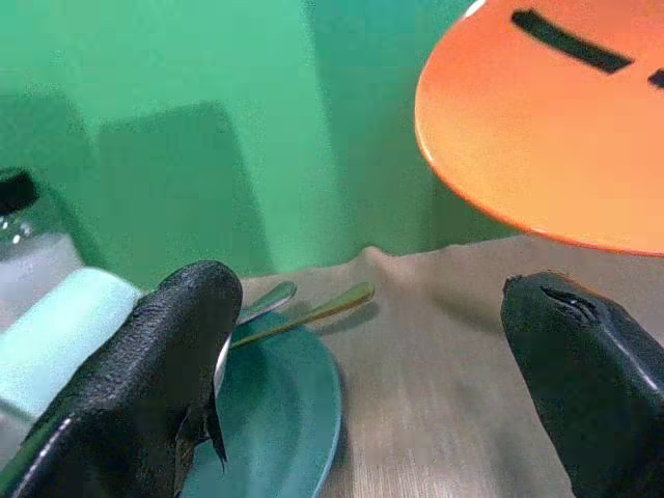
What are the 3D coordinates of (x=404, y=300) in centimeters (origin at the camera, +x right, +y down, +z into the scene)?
(6.2, 4.2, 36.2)

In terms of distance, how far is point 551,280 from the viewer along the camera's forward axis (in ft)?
0.286

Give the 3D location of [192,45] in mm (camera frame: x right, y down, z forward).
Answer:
(-114, -170, 350)

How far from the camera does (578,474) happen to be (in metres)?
0.070

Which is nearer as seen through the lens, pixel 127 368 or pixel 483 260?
pixel 127 368

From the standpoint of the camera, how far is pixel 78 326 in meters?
0.238

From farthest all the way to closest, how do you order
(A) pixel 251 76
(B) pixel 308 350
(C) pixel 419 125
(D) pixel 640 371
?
(A) pixel 251 76 → (B) pixel 308 350 → (C) pixel 419 125 → (D) pixel 640 371

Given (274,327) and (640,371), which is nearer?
(640,371)

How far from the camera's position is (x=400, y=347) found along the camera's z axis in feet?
1.012

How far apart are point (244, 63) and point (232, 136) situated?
0.205 feet

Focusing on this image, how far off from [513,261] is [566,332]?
0.335 meters

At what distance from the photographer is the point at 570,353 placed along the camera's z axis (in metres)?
0.074

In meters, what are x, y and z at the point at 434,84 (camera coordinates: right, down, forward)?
(0.059, -0.096, 0.244)

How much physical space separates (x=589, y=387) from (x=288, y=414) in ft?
0.690

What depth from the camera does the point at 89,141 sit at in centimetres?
38.4

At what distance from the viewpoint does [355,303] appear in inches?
11.69

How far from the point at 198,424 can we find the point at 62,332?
197mm

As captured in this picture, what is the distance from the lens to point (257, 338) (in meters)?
0.308

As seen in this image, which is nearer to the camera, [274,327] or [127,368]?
[127,368]

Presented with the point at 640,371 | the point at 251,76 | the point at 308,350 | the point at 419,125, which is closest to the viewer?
the point at 640,371

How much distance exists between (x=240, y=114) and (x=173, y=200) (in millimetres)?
107

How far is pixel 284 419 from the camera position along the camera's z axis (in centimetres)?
25.2

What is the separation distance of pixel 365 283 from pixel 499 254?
168 millimetres
